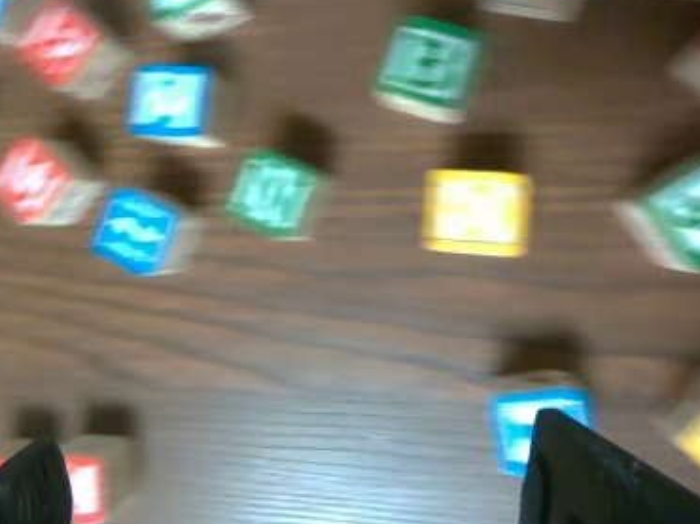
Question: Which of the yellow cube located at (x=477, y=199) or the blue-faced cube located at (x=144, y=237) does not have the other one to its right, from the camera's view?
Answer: The yellow cube

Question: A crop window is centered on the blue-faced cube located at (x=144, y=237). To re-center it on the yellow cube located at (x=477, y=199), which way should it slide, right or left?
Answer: Right

